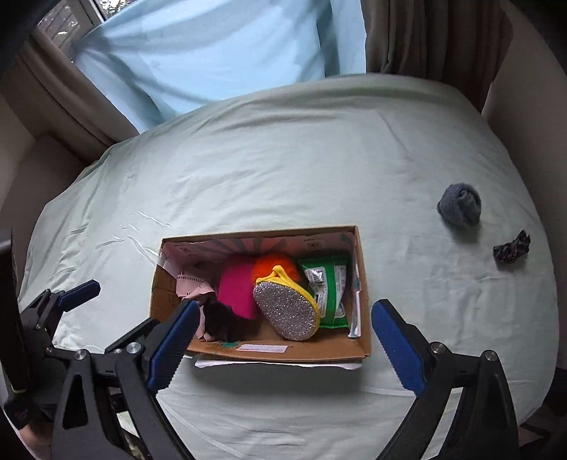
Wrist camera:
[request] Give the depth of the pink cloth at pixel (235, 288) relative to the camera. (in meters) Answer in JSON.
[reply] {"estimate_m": 0.325}
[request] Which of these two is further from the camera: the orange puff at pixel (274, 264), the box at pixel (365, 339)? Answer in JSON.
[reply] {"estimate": "orange puff"}
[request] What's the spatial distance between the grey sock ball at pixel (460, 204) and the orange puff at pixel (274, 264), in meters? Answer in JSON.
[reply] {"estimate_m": 0.327}
